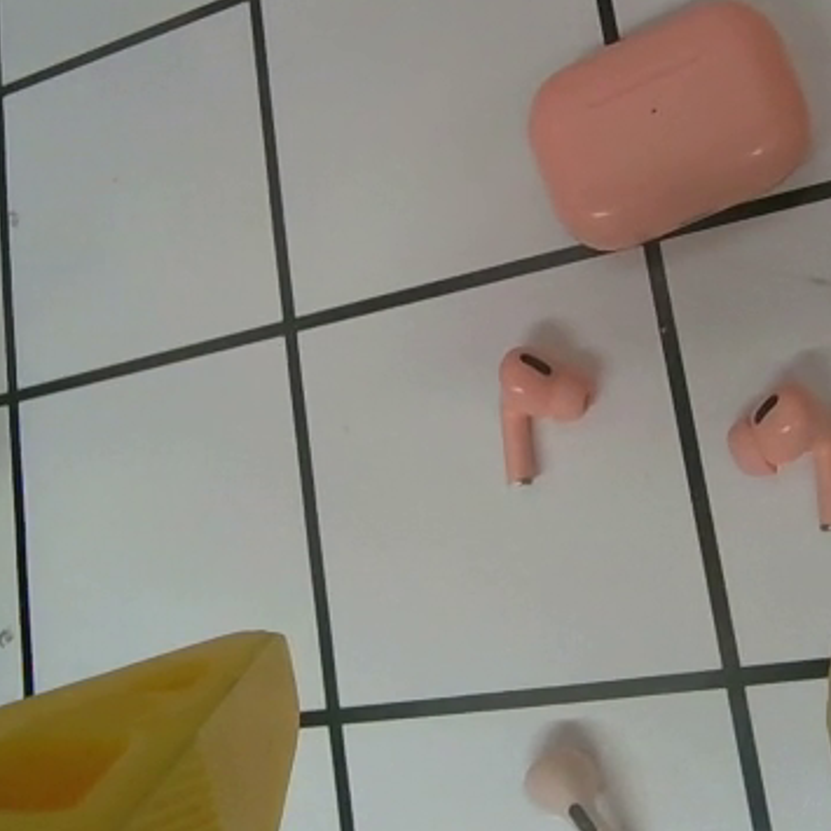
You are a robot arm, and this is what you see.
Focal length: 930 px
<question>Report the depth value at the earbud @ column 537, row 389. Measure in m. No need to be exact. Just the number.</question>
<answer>0.21</answer>
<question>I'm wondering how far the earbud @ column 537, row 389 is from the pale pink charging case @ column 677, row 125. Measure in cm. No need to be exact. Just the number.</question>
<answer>7</answer>
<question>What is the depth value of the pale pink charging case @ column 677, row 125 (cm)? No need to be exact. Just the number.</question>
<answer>20</answer>
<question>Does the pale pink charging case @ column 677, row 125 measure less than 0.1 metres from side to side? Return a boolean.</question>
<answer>True</answer>
